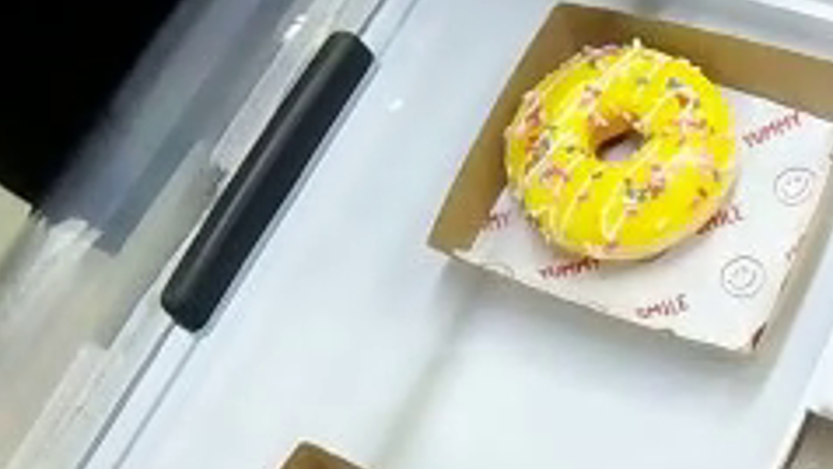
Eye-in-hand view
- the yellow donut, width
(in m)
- 0.089 meters
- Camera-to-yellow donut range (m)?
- 0.487 meters
